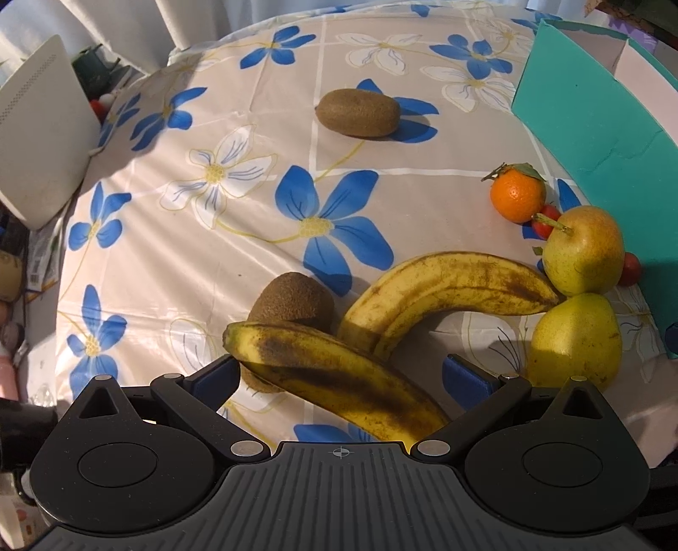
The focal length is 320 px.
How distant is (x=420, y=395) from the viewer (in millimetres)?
143

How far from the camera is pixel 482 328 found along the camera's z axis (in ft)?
0.61

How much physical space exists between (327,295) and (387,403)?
0.07 meters

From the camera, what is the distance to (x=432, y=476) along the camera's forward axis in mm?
52

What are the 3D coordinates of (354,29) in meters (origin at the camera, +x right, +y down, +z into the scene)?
(0.019, -0.324, 0.317)

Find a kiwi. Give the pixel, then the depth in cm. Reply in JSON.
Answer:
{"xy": [293, 301], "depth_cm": 16.8}

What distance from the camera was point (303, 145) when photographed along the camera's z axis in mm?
249

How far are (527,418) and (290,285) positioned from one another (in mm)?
133

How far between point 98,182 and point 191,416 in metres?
0.34

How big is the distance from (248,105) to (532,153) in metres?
0.28

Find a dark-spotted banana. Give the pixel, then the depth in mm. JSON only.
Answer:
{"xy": [339, 377], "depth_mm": 134}

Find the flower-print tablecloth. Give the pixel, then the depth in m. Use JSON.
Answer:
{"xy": [237, 237], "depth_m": 0.225}

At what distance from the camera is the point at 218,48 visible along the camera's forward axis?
33.6cm

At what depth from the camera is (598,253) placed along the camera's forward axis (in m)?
0.14

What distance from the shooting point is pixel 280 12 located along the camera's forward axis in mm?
366

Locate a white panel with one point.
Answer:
(37,139)

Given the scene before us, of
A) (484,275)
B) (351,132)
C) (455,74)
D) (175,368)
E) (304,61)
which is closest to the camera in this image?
(484,275)

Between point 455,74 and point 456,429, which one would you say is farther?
point 455,74

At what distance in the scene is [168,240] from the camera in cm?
23.2

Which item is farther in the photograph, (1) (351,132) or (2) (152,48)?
(2) (152,48)

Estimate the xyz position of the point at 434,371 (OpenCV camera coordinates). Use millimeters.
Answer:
(57, 55, 182)
